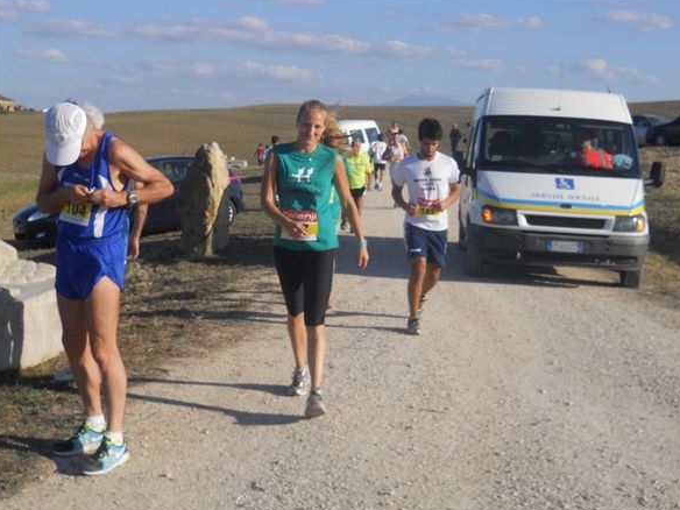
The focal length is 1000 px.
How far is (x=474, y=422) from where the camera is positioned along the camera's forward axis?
6.56 m

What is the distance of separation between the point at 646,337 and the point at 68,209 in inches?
241

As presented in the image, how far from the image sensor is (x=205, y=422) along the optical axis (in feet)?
21.1

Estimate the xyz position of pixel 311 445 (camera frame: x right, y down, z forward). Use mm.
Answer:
(-172, 1146, 5995)

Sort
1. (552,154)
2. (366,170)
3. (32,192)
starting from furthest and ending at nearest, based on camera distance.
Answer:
(32,192) > (366,170) > (552,154)

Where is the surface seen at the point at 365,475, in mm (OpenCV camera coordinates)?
(139, 1221, 5510)

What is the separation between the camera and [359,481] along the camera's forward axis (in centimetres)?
542

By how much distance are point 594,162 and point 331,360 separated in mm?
5993

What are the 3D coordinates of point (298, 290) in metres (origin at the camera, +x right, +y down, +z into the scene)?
(-0.27, 0.24, 6.60)

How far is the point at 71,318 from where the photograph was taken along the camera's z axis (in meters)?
5.49

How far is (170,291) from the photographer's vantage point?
1156cm

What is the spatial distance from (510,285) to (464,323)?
2.68 m

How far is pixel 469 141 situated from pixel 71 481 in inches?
397

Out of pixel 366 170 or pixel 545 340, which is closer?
pixel 545 340

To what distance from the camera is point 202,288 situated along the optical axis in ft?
38.2

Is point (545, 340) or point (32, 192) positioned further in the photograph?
point (32, 192)

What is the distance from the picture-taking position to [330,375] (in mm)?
7695

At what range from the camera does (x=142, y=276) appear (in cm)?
1284

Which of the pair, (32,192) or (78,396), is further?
(32,192)

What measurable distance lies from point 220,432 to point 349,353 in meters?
2.37

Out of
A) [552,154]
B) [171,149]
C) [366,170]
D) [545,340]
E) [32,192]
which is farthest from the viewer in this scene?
[171,149]

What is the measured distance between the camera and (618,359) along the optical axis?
855 cm

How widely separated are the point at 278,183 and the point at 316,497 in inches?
87.7
